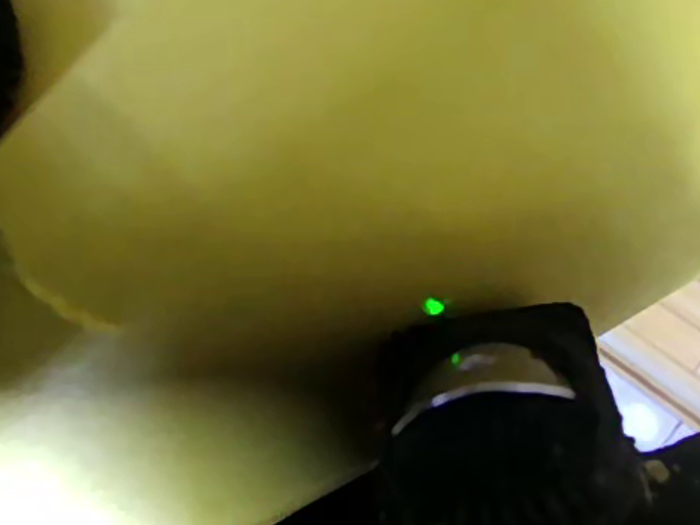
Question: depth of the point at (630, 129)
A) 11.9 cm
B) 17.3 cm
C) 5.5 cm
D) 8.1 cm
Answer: D) 8.1 cm

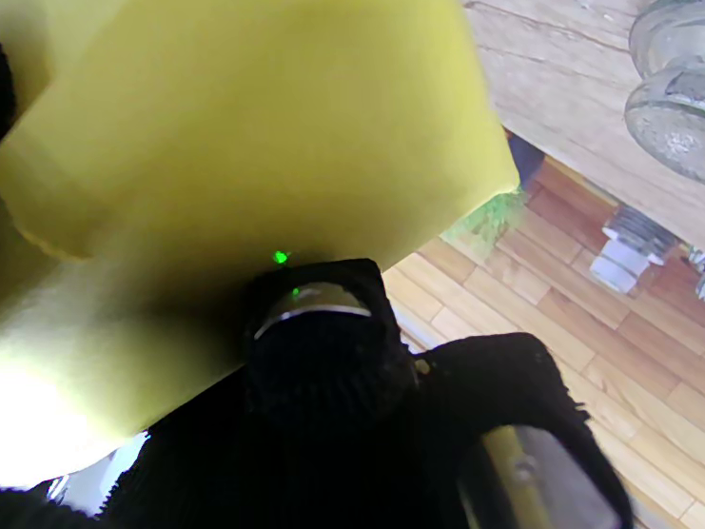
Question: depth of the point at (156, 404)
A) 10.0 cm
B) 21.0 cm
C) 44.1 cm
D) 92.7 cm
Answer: A) 10.0 cm

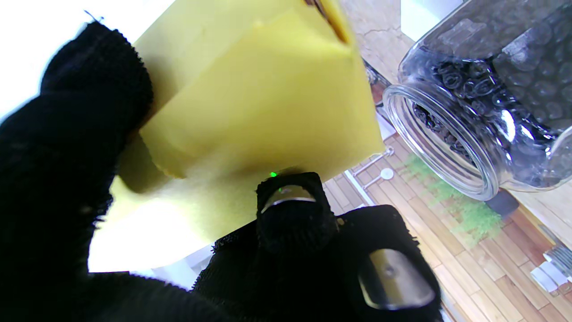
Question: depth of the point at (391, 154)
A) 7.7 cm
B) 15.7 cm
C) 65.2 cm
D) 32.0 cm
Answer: C) 65.2 cm

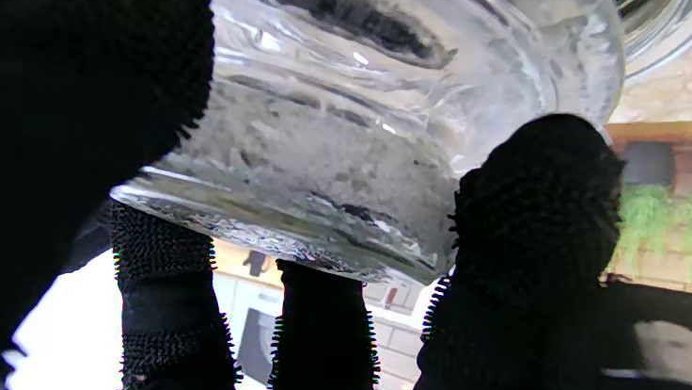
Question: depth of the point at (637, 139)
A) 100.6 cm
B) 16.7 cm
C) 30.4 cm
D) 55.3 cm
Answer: D) 55.3 cm

